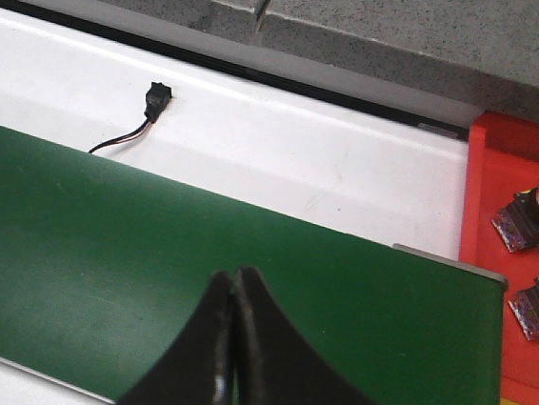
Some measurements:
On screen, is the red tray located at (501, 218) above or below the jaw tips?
above
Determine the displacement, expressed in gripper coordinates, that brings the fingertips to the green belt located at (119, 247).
left 7.7 cm, down 8.1 cm, forward 17.9 cm
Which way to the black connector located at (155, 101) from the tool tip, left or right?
left
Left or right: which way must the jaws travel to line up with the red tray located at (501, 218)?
right
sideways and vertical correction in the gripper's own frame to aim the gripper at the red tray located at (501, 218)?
right 22.5 cm, down 9.8 cm
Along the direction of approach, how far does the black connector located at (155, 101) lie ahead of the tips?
35.1 cm
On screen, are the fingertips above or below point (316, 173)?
below
